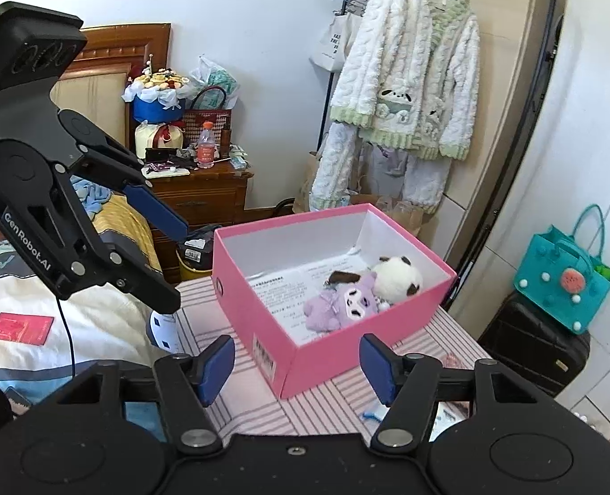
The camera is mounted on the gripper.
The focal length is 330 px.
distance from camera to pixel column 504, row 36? 36.6 inches.
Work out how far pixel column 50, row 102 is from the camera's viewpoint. 6.3 inches.
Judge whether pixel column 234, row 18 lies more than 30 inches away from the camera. Yes.
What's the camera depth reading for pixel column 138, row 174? 8.6 inches.
